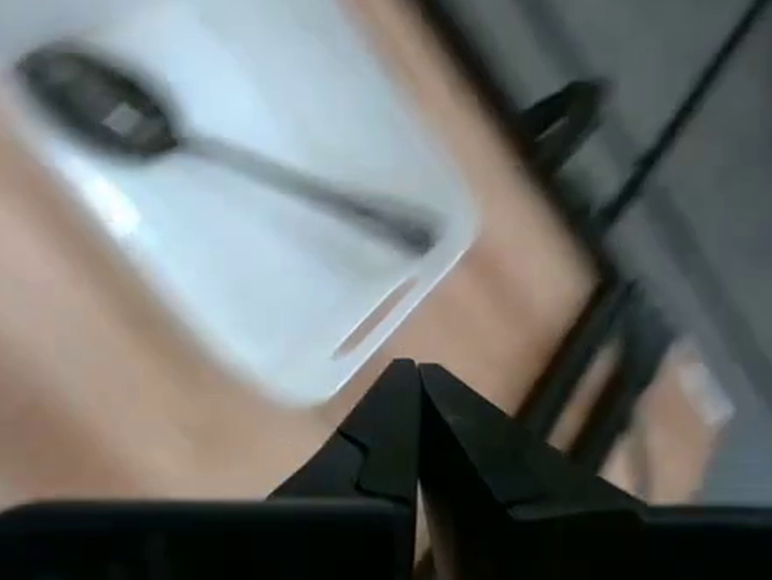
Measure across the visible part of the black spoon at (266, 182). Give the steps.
Actual size ≈ 20.1 cm
Endpoints: (19, 64), (420, 255)
Apparent size = √((420 - 19)² + (255 - 64)²) = 444 px
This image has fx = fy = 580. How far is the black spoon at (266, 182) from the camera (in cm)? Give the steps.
Depth = focal length × actual size / apparent size = 580 × 20.1 / 444 = 26.3 cm
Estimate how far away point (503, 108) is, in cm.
41.4
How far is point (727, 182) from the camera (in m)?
2.390
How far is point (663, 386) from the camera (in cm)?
45.8
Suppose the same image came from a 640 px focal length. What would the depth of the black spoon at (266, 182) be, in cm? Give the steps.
Depth = focal length × actual size / apparent size = 640 × 20.1 / 444 = 29.0 cm
